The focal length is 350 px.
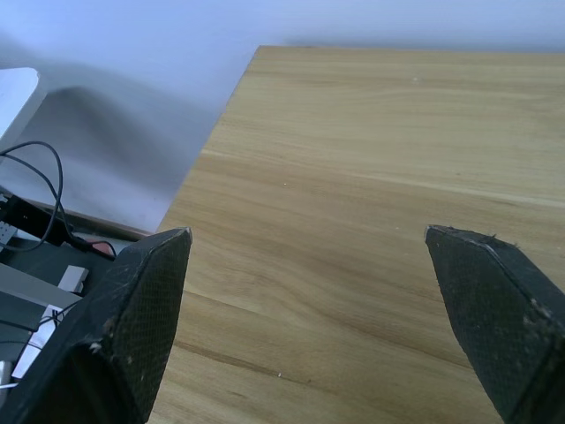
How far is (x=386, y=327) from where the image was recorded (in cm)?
15.1

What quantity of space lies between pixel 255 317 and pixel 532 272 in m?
0.13

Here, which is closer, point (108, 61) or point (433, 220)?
point (433, 220)

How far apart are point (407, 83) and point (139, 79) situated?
1.218ft

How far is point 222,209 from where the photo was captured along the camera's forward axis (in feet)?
0.72

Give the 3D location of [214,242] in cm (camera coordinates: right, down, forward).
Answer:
(-4.1, 1.9, 20.7)

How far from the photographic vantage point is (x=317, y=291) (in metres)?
0.17

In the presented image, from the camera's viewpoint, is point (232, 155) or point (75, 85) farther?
point (75, 85)

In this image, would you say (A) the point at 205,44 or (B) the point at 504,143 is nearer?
(B) the point at 504,143

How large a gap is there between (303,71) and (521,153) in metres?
0.17

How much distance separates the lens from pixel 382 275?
0.17m

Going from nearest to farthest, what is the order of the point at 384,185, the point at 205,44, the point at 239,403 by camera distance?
the point at 239,403 < the point at 384,185 < the point at 205,44

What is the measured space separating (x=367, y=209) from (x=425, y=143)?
0.06 meters

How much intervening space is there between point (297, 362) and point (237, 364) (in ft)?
0.09

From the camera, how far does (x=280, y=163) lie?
231 millimetres

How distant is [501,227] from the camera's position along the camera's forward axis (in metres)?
0.17

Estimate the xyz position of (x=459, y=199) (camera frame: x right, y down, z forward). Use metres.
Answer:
(0.093, -0.006, 0.184)

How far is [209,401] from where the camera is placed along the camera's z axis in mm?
152

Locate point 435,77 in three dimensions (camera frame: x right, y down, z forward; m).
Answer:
(0.106, -0.092, 0.240)

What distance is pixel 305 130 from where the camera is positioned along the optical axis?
0.24 meters

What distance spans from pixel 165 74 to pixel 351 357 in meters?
0.42

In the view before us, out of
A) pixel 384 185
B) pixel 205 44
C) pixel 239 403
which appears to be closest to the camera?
pixel 239 403

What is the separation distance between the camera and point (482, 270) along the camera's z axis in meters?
0.07
